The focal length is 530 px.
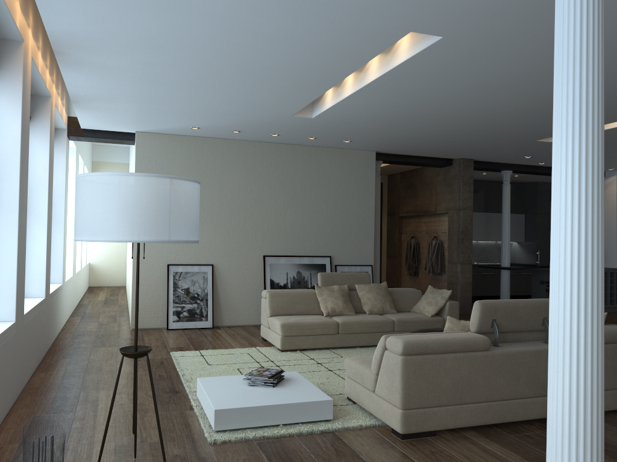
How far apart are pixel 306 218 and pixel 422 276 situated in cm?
364

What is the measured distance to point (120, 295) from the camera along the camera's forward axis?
12691mm

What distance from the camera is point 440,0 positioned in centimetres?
354

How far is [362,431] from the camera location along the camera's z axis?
3907 millimetres

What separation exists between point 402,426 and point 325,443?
1.81 ft

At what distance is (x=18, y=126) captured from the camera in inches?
174

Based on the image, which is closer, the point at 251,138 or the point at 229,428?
the point at 229,428

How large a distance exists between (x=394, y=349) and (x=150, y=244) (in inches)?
209

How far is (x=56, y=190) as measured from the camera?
26.1ft

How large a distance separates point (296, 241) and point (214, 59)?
14.8 ft

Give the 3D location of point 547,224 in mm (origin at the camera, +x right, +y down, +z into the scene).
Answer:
(6039, -175, 13507)

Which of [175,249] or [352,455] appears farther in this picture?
[175,249]

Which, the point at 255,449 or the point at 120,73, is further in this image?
the point at 120,73

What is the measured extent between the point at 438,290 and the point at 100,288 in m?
10.1

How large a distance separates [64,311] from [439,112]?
6262mm

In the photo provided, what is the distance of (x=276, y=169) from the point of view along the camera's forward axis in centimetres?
880

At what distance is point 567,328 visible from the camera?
1823 mm

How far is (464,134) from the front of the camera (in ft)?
25.7

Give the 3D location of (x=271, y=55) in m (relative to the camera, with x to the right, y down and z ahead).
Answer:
(-0.32, -1.53, 4.66)

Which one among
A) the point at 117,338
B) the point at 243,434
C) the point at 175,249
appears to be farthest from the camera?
the point at 175,249

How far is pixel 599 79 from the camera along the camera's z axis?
1830 millimetres

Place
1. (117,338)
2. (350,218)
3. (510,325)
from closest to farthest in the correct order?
(510,325) < (117,338) < (350,218)

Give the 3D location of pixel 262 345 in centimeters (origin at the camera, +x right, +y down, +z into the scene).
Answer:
(-60, 150, 701)
